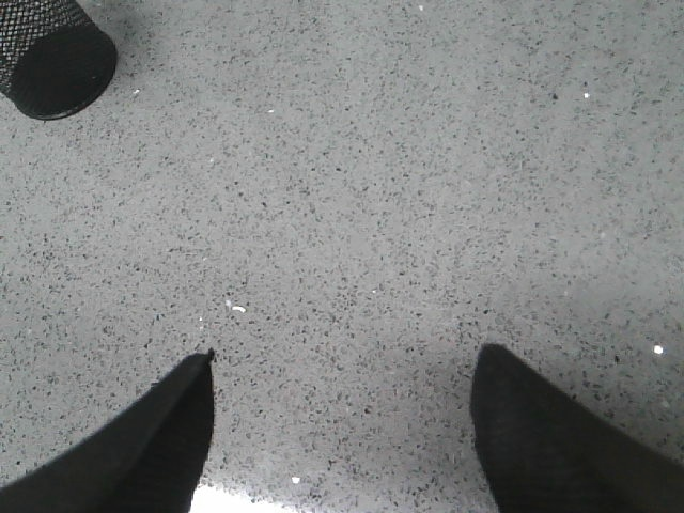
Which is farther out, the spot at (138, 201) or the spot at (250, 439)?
spot at (138, 201)
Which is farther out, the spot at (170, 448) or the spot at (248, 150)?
spot at (248, 150)
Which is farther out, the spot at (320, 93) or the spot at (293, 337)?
spot at (320, 93)
